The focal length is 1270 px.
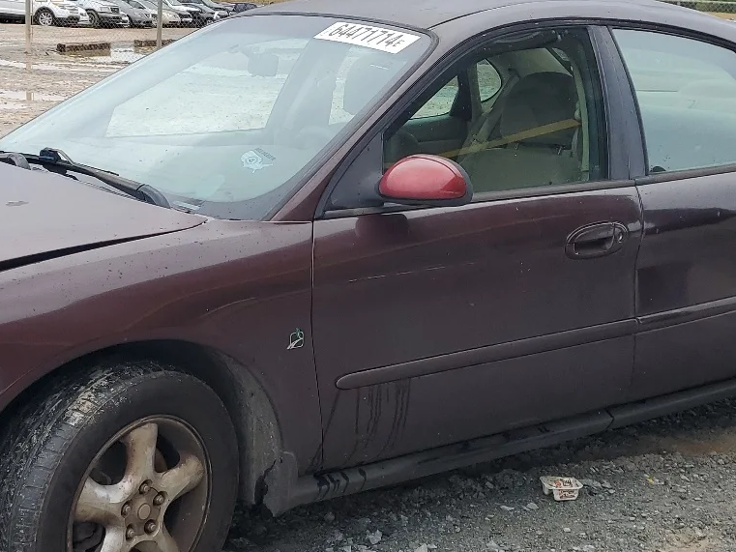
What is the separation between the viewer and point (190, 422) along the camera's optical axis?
318 centimetres

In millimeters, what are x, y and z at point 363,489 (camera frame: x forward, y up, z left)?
(3636, -617, 13)

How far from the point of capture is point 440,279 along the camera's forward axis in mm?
3655

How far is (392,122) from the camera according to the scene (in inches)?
143

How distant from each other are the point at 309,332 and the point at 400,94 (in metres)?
0.76

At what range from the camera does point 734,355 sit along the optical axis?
4.60 metres

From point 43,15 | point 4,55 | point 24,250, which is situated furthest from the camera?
point 43,15

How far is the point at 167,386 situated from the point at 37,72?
68.7 feet

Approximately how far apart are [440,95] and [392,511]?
4.39 ft

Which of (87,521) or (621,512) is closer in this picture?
(87,521)

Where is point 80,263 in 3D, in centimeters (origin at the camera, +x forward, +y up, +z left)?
(303, 3, 69)

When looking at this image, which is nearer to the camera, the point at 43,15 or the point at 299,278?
the point at 299,278

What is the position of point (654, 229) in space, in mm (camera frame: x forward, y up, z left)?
(4189, 144, -914)

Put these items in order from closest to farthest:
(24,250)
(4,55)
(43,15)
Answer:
(24,250) → (4,55) → (43,15)

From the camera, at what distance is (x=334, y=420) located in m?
3.50

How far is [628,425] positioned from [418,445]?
1.22 metres

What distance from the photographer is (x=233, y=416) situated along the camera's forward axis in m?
3.40

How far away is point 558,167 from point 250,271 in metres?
1.24

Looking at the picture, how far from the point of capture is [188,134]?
3914 mm

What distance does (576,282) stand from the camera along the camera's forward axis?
4006mm

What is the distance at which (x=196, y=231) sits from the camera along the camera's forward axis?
3.29 metres

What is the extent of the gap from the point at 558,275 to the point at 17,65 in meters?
22.2

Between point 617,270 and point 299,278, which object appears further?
point 617,270
